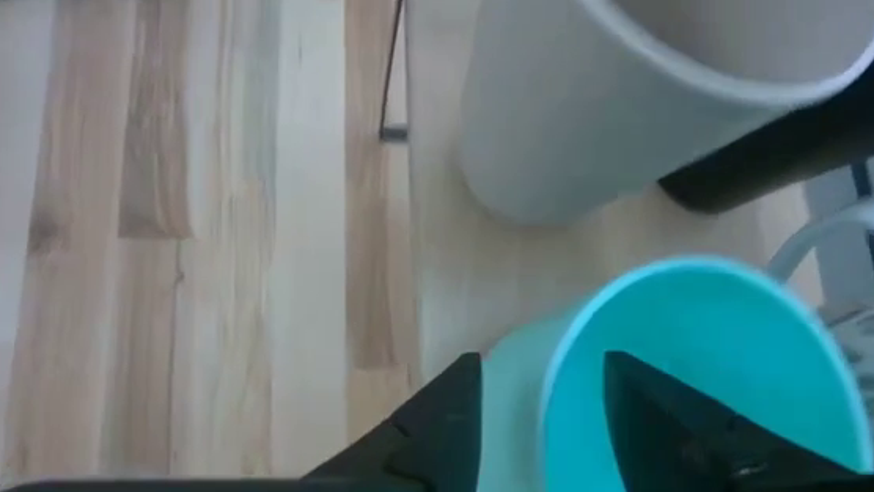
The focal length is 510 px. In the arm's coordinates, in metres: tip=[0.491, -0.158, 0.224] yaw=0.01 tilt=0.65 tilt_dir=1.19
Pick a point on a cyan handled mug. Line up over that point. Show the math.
Cyan handled mug: at (741, 343)
Going straight down, the gripper lands at: (408, 391)
Error right in the image ~ 0.062 m
Error up in the image ~ 0.009 m
Image right, in the arm's axes = (cos(yaw), sin(yaw)) = (cos(0.01), sin(0.01)) = (1.000, 0.010)
Image up, in the arm's axes = (-sin(yaw), cos(yaw)) = (-0.010, 1.000)
Move = error right * image right + error up * image up = 0.062 * (1.000, 0.010) + 0.009 * (-0.010, 1.000) = (0.062, 0.010) m
New position = tip + move = (0.491, -0.158) + (0.062, 0.010) = (0.553, -0.148) m
Distance to move = sqrt(0.062**2 + 0.010**2) = 0.063 m
Lined up already (within 0.02 m)? 0.063 >= 0.02, so no
